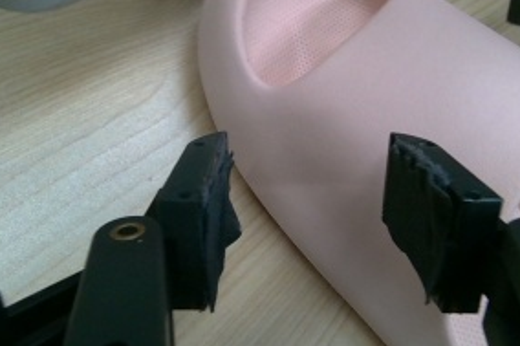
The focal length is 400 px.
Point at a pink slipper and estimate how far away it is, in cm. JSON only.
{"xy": [345, 61], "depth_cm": 13.5}
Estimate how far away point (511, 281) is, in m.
0.064
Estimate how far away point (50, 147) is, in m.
0.139
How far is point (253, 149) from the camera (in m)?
0.146
